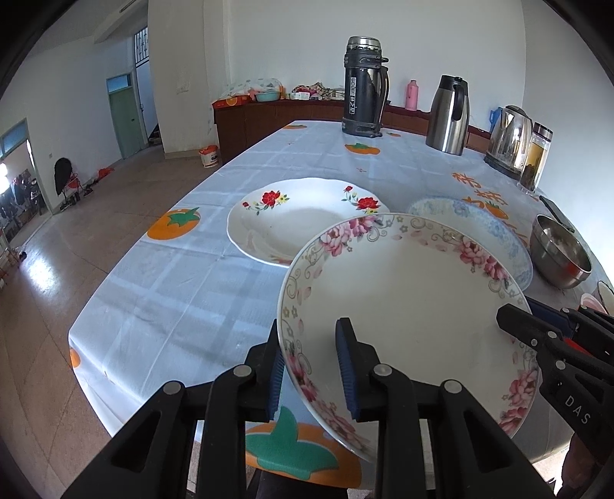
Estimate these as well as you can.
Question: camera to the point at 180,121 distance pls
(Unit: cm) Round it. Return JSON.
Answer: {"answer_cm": 273}

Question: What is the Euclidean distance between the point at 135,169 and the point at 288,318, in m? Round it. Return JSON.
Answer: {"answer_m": 4.69}

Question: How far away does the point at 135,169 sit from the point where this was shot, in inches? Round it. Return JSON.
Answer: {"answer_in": 123}

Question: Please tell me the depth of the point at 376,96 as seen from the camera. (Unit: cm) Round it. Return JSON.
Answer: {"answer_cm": 53}

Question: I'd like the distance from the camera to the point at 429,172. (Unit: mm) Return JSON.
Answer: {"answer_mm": 427}

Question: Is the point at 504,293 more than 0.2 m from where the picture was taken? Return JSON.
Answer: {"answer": false}

